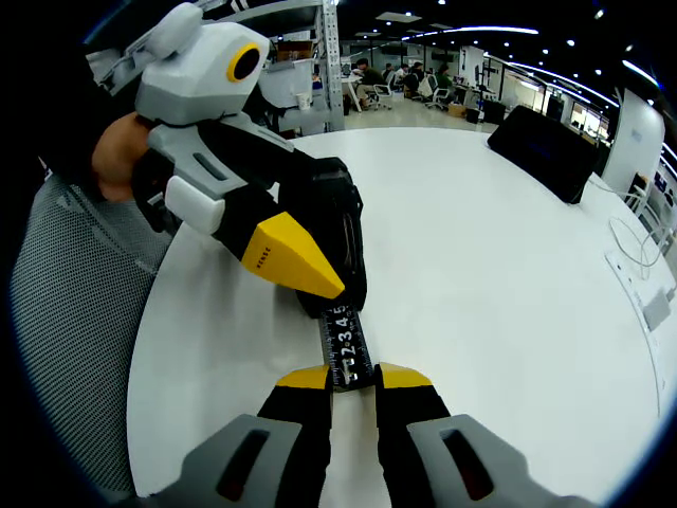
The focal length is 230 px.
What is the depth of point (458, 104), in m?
3.43
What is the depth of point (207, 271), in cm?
18.4
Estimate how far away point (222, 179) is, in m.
0.10
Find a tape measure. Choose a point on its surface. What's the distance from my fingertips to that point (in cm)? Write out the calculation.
Where the fingertips would meet: at (353, 362), depth: about 12.5 cm
Tape measure: at (344, 346), depth: about 11.8 cm
Ahead = object depth - fingertip depth = 11.8 - 12.5 = -0.7 cm
Right of the fingertips: about -0.6 cm
Down from the fingertips: about -1.4 cm
Distance = sqrt(ahead^2 + right^2 + down^2) = sqrt((-0.7)^2 + (-0.6)^2 + (-1.4)^2) = 1.7 cm
